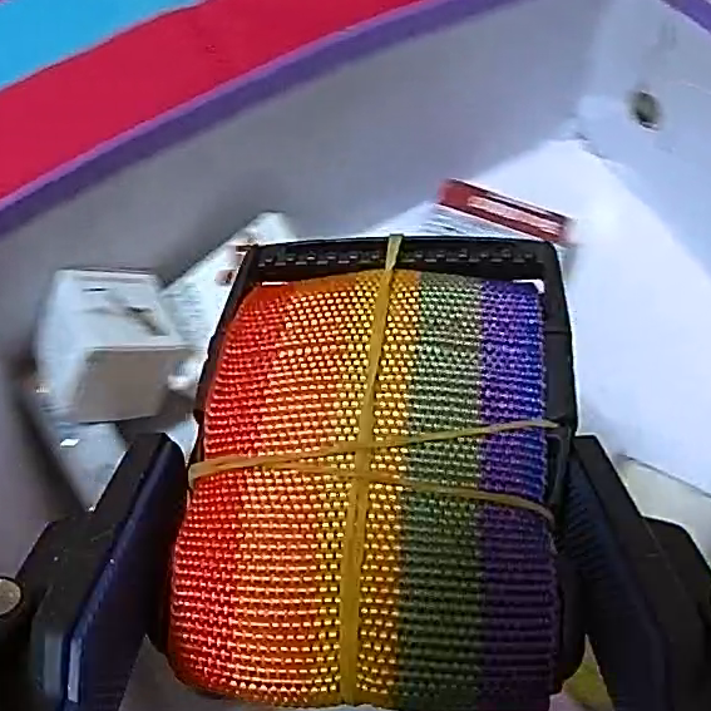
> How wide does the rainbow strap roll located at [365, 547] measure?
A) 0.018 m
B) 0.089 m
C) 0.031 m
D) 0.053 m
D) 0.053 m
